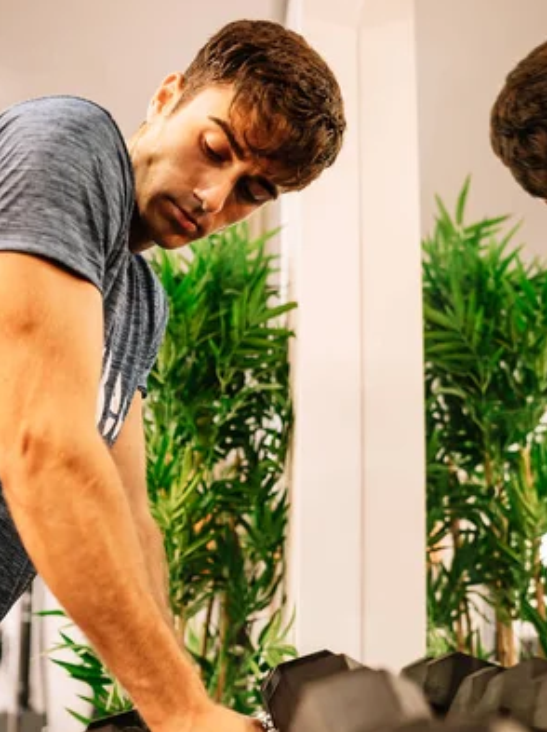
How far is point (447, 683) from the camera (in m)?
0.701
